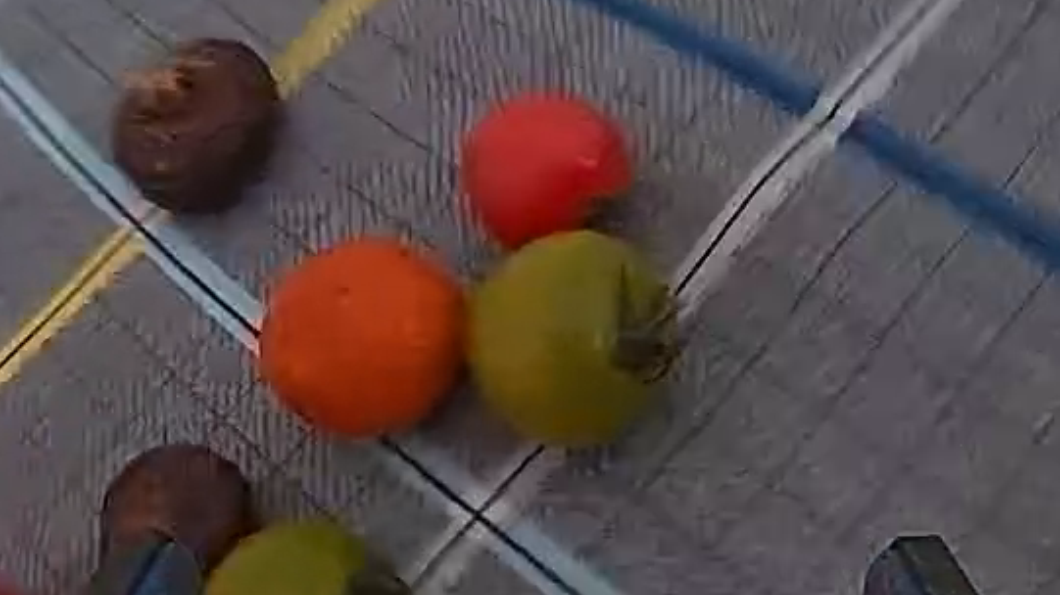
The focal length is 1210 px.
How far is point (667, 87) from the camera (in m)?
0.25
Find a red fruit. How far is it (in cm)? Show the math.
Position in the image: (547, 159)
Opposite edges: (464, 187), (624, 140)
Size in the image = √((624 - 464)² + (187 - 140)²) = 167 px
True size ≈ 3.1 cm
Depth = focal length × true size / size in the image = 1210 × 3.1 / 167 = 22.5 cm
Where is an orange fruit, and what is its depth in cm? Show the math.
Position in the image: (363, 327)
Opposite edges: (360, 237), (360, 435)
Size in the image = 435 - 237 = 198 px
True size ≈ 3.6 cm
Depth = focal length × true size / size in the image = 1210 × 3.6 / 198 = 22.0 cm
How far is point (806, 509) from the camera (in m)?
0.20
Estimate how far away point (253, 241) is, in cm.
25.9
